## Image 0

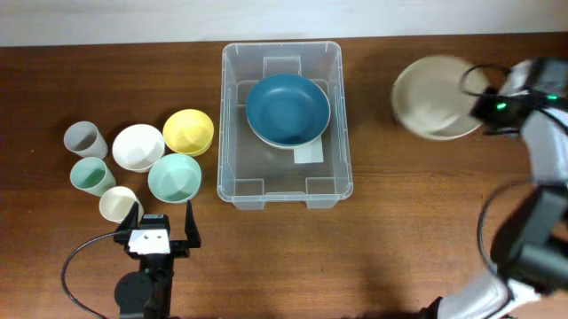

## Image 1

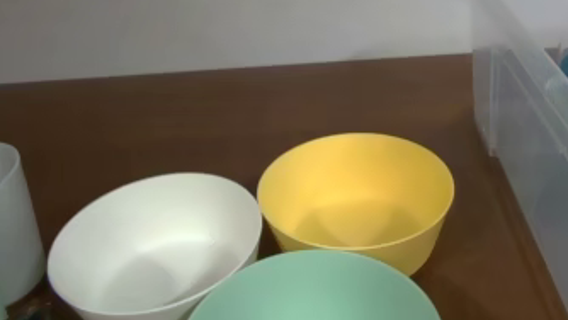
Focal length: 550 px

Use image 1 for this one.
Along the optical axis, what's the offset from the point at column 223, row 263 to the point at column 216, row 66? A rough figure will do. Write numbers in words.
Twenty-seven centimetres
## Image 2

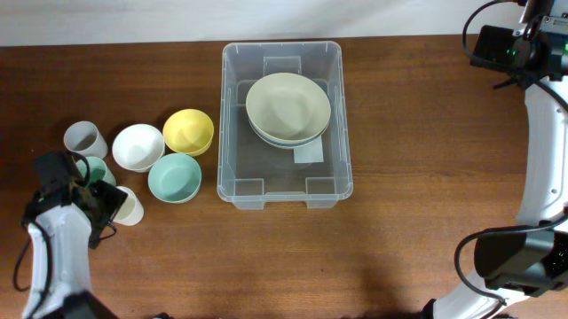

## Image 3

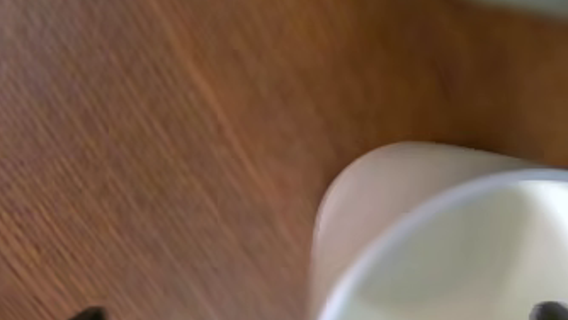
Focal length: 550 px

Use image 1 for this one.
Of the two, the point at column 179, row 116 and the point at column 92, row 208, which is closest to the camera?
The point at column 92, row 208
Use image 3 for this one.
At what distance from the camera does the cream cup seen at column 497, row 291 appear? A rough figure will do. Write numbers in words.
Seventeen centimetres
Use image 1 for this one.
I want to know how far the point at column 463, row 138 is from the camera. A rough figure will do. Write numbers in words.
Forty-five centimetres
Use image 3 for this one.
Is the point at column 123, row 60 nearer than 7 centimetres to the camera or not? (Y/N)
N
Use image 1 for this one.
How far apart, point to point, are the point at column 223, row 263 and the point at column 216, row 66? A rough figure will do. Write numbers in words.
Thirty-three centimetres
